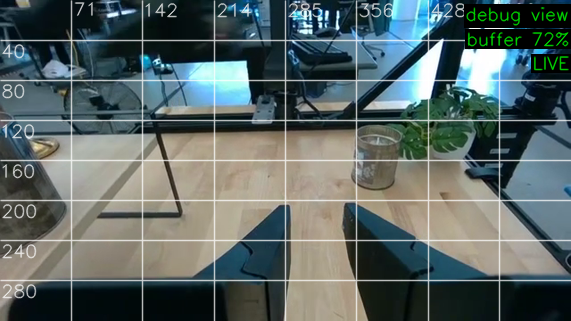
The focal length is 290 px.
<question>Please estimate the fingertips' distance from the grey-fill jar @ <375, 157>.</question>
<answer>38.7 centimeters</answer>
